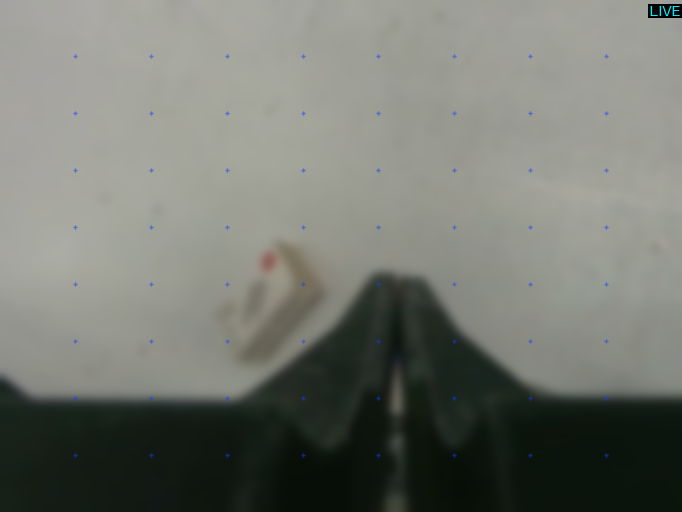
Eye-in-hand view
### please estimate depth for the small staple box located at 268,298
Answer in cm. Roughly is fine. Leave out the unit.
32

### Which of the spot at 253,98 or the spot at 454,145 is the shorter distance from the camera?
spot at 454,145

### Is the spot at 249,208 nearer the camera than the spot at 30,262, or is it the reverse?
spot at 249,208

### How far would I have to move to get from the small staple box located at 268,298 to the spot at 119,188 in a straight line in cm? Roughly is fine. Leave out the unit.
17

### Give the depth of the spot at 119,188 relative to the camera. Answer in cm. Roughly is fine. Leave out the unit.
44

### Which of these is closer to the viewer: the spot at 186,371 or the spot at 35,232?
spot at 186,371

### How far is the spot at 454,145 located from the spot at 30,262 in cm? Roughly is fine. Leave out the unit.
33

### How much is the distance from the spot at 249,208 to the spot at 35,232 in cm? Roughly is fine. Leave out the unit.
21

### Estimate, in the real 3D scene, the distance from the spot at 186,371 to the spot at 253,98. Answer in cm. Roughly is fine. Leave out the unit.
15

